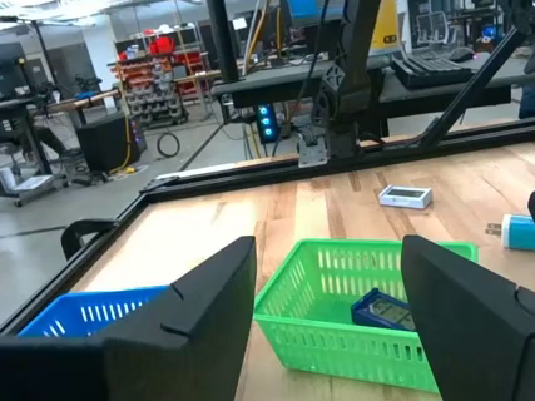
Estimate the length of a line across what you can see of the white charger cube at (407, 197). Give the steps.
Real size: about 6.6 cm
Edges: (380, 195), (431, 199)
Size in the image = sqrt((431 - 380)^2 + (199 - 195)^2) = 51 px
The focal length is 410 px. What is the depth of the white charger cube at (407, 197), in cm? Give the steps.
Distance from the camera = focal length * real size / size in the image = 410 * 6.6 / 51 = 53.1 cm
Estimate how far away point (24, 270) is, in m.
2.573
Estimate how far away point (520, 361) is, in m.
0.060
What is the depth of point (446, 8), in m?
3.894
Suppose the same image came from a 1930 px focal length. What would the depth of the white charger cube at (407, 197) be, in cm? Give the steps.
Distance from the camera = focal length * real size / size in the image = 1930 * 6.6 / 51 = 249.8 cm
